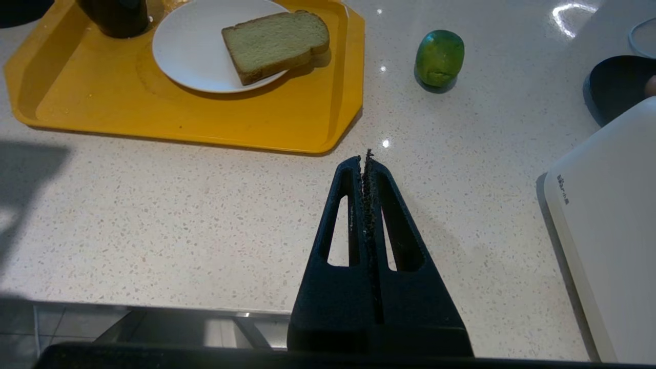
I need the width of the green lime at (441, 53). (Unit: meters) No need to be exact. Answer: Something like 0.06 m.
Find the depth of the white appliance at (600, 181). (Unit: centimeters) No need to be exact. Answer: Its depth is about 30 cm.
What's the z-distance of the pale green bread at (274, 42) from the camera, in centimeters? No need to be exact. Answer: About 43 cm from the camera.
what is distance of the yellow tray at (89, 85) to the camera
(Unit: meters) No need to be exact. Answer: 0.42 m from the camera.
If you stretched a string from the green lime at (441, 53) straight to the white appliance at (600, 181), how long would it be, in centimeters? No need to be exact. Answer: Around 23 cm.
